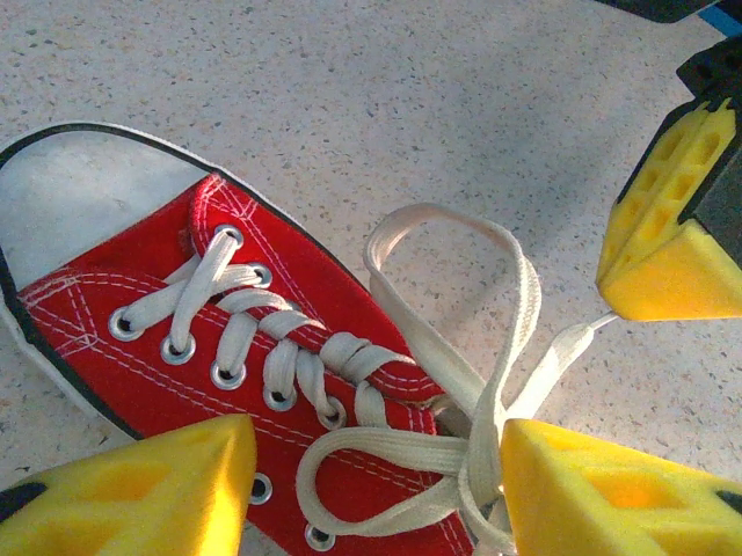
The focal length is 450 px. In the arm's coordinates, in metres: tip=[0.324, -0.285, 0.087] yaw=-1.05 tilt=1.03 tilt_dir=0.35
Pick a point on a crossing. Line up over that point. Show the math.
Crossing: at (486, 434)
Where the gripper would land: (356, 455)
Offset right in the image ≈ 0.022 m
Offset up in the image ≈ 0.002 m
Image right, in the arm's axes = (cos(yaw), sin(yaw)) = (cos(-1.05), sin(-1.05)) = (0.498, -0.867)
Image up, in the arm's axes = (-sin(yaw), cos(yaw)) = (0.867, 0.498)
Move = offset right × image right + offset up × image up = 0.022 × (0.498, -0.867) + 0.002 × (0.867, 0.498) = (0.013, -0.018) m
New position = tip + move = (0.324, -0.285) + (0.013, -0.018) = (0.337, -0.303) m
Length of the move = √(0.013² + (-0.018)²) = 0.022 m
Lined up before the move (within 0.02 m)? 0.022 ≥ 0.02, so no
